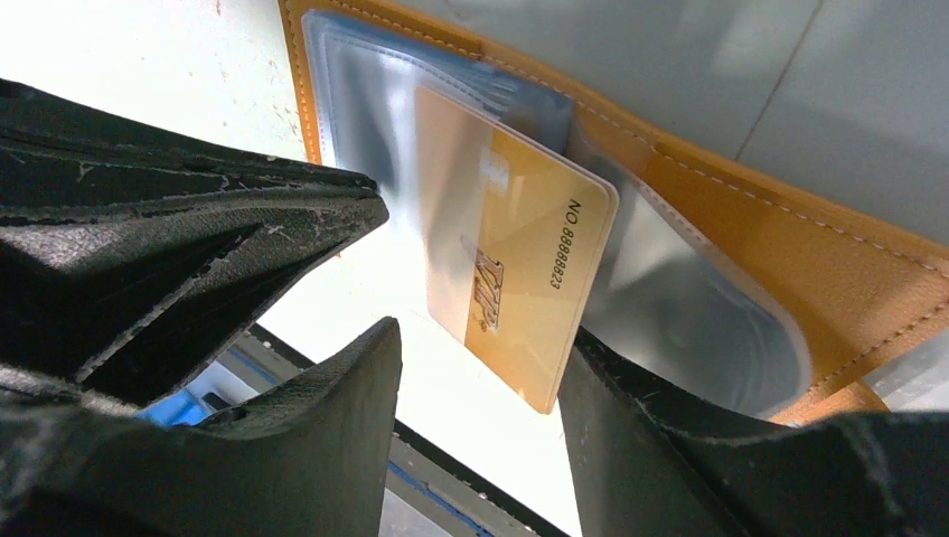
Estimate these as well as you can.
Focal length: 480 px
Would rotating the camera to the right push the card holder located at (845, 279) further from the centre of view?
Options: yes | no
no
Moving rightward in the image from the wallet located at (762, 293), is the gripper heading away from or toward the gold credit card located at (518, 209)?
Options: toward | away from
away from
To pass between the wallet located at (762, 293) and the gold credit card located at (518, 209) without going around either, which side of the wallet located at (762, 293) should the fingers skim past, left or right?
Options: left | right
left
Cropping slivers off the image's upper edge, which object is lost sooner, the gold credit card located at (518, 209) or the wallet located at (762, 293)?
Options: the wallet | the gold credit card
the gold credit card
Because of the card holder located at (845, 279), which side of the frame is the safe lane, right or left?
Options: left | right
left
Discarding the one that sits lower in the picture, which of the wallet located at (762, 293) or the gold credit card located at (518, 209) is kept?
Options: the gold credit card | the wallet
the gold credit card
